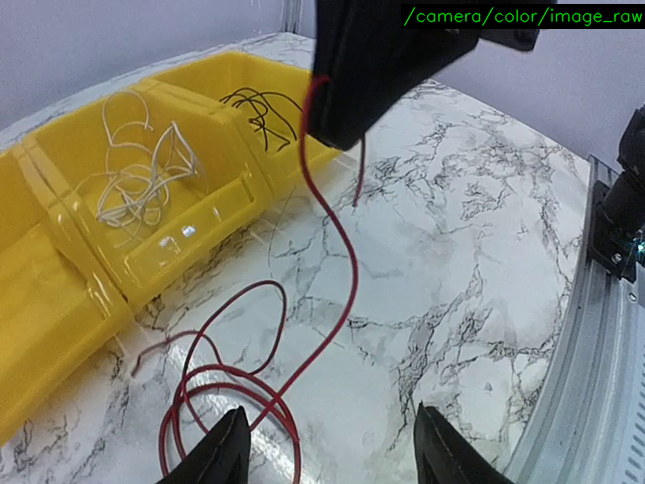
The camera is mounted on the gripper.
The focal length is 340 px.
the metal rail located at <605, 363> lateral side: Right
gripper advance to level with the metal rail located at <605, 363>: 8.2 centimetres
